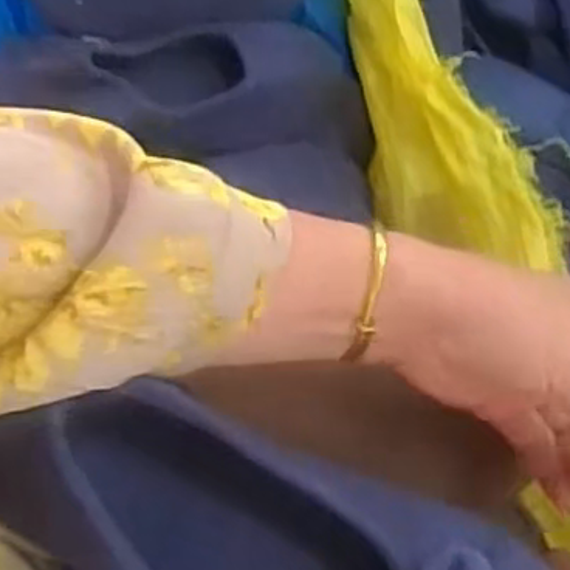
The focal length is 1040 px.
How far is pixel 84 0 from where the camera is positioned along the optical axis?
646 mm

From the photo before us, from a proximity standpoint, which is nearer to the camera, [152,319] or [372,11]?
[152,319]

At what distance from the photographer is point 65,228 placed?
337 mm

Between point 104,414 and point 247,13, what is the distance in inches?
16.07

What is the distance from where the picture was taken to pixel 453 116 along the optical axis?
67.9cm

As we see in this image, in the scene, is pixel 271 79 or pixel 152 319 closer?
pixel 152 319

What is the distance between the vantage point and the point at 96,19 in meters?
0.653

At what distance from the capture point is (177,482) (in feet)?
1.378

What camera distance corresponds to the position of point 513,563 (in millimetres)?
395

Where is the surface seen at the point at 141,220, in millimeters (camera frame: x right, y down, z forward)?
(-47, -21, 342)

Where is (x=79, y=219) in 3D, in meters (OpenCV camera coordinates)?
(-0.067, -0.022, 0.344)

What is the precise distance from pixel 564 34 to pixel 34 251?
67.9 centimetres

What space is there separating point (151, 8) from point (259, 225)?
1.071 ft

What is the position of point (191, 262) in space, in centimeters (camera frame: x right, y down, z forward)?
(-3.2, -0.8, 35.1)

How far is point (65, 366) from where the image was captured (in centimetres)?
34.2

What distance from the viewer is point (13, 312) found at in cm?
34.0

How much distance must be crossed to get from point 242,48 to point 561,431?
389mm

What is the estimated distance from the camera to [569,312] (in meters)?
0.397

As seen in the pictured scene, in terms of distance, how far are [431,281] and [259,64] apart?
0.398m
